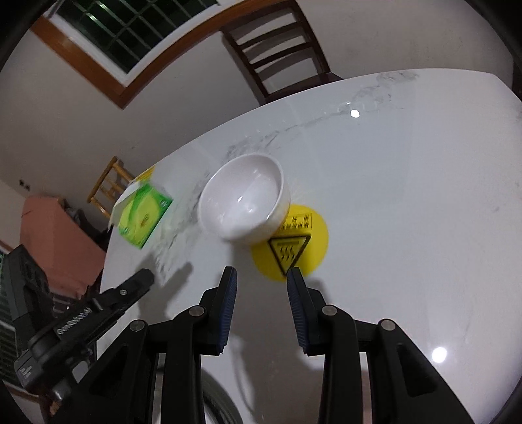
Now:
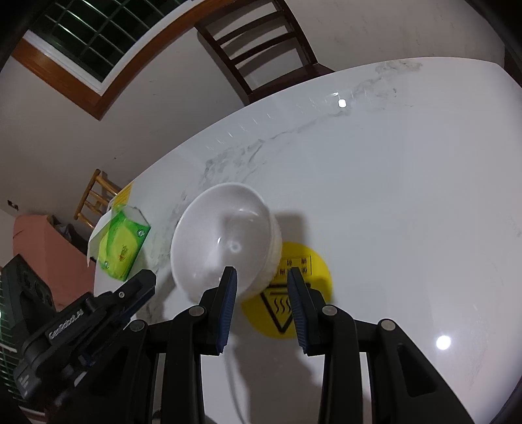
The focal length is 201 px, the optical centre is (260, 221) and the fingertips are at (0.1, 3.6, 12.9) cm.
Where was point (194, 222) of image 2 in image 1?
[221, 183]
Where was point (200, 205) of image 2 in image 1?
[227, 170]
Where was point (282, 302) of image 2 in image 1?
[287, 251]
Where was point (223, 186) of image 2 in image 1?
[247, 156]
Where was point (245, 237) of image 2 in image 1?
[261, 199]
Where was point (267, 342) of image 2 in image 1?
[272, 286]
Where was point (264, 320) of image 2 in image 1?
[271, 264]
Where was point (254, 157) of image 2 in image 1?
[270, 143]
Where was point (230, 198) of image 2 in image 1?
[252, 166]
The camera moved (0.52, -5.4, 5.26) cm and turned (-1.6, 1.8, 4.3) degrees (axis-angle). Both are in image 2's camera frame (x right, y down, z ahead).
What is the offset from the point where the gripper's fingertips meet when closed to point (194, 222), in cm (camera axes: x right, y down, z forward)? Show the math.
In image 1: (221, 183)
Lens distortion: small
With the camera's turn undone = (221, 183) rotated by (1.6, -1.8, -4.3) degrees = (211, 180)
Parallax in y = 180 − 222 = -42 px
Pixels from centre = 180 − 221 = -41 px
Depth = (focal length × move down − pixels from centre × move ahead) / parallax = (201 × (-5.4) − (-41) × 5.26) / (-42) = (-1085.4 − (-215.66)) / (-42) = -869.74 / (-42) = 20.7 cm
Right of the camera ≈ -7.1 cm
Down from the camera ≈ 0.1 cm
From the fingertips = (right, down, depth) − fingertips = (-7.1, 0.1, 20.7) − (0.1, 3.6, 12.9) = (-7.2, -3.5, 7.8) cm
Between the fingers? no
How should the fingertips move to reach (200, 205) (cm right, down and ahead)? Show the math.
In image 1: (227, 170)
Lens distortion: small
With the camera's turn undone = (227, 170) rotated by (1.6, -1.8, -4.3) degrees = (216, 167)
Parallax in y = 167 − 205 = -38 px
Pixels from centre = 167 − 221 = -54 px
Depth = (focal length × move down − pixels from centre × move ahead) / parallax = (201 × (-5.4) − (-54) × 5.26) / (-38) = (-1085.4 − (-284.04)) / (-38) = -801.36 / (-38) = 21.1 cm
Right of the camera ≈ -6.5 cm
Down from the camera ≈ -1.7 cm
From the fingertips = (right, down, depth) − fingertips = (-6.5, -1.7, 21.1) − (0.1, 3.6, 12.9) = (-6.6, -5.3, 8.2) cm
Between the fingers? no
